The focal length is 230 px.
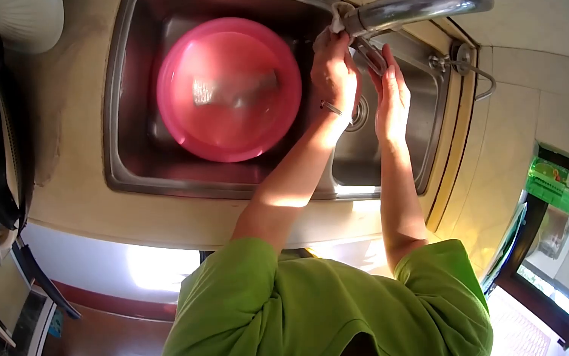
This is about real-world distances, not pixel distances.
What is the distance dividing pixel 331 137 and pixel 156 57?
0.400 m

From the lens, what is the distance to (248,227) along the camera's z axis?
292mm

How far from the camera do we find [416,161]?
1.850 feet

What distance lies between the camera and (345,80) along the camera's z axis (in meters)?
0.284

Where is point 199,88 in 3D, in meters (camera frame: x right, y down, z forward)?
(-0.178, -0.184, 0.438)

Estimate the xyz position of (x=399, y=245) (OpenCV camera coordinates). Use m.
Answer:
(0.189, 0.116, 0.342)

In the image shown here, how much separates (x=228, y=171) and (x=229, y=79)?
0.196m

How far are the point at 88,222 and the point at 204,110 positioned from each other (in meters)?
0.334

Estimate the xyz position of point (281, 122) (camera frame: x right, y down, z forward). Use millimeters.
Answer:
(-6, -116, 483)

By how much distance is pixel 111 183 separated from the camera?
30.2 cm

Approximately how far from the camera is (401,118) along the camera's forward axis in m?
0.279

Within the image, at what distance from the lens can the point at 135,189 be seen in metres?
0.330

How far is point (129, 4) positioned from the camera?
22.1 cm

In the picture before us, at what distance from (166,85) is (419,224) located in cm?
52.4

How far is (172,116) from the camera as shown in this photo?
0.418 meters

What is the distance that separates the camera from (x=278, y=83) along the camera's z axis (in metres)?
0.472
